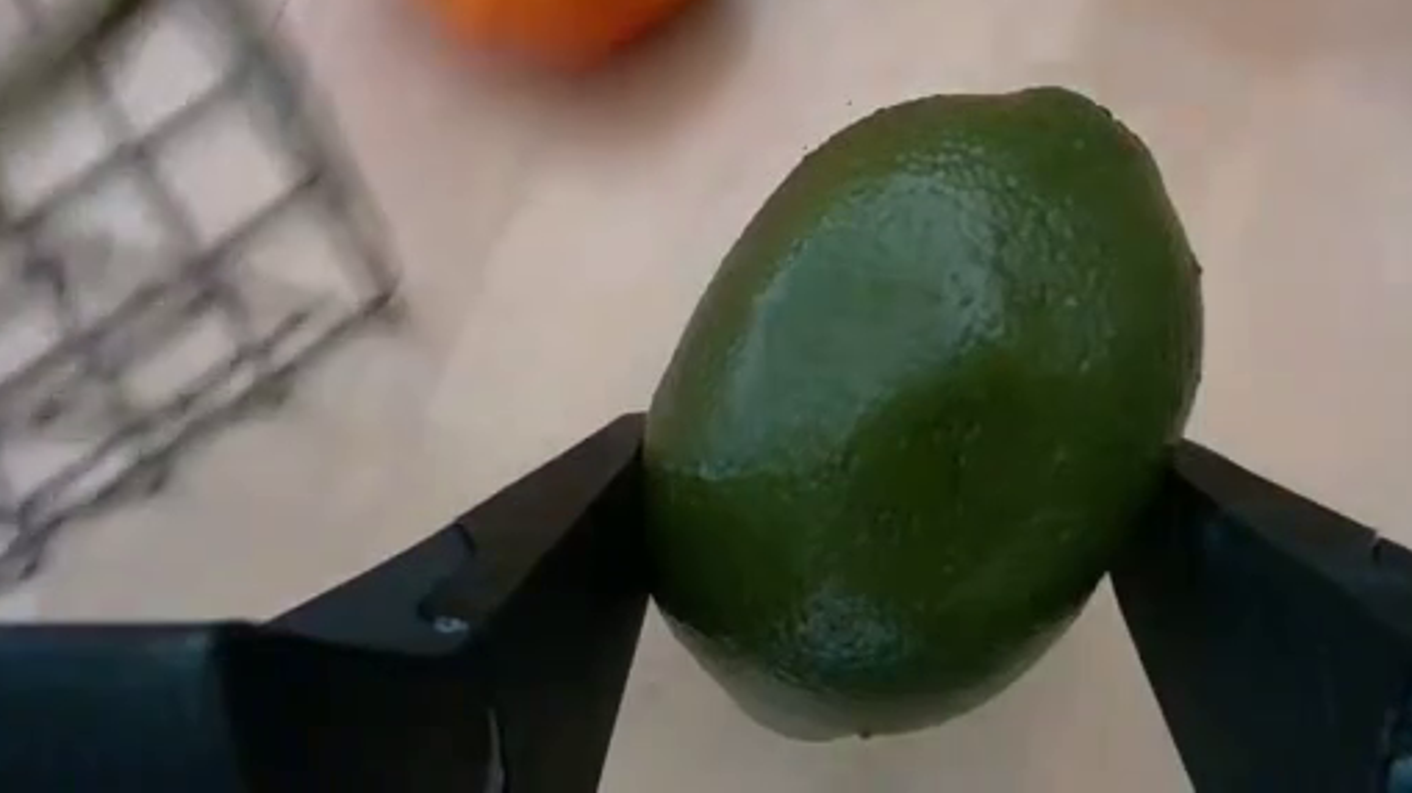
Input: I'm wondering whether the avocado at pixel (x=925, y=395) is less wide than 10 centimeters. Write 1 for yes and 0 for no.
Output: 1
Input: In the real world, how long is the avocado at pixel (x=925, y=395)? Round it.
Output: Best guess, 7 centimeters.
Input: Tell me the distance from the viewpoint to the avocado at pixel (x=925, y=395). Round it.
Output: Roughly 8 centimeters.
